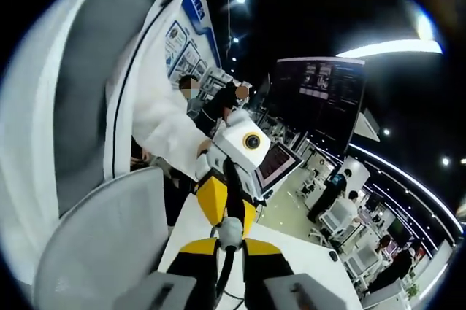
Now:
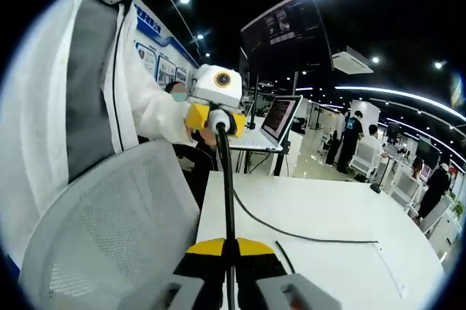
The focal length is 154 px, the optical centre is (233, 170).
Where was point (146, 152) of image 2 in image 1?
[137, 184]
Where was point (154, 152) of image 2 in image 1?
[144, 183]
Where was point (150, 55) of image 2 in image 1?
[182, 38]
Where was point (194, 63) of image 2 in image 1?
[218, 61]
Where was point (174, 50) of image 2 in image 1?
[206, 42]
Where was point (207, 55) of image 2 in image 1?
[234, 59]
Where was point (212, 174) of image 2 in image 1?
[190, 198]
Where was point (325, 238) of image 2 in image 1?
hidden
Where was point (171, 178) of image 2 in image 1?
[153, 207]
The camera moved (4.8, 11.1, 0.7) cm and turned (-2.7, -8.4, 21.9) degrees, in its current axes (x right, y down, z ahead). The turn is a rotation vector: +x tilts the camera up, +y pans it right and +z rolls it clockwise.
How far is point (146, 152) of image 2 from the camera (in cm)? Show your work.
Match in image 1: (137, 184)
Lens distortion: too large to triangulate
Depth by eye ≈ 27.8 cm
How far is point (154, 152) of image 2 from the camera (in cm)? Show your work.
Match in image 1: (144, 183)
Lens distortion: too large to triangulate
Depth by eye ≈ 30.1 cm
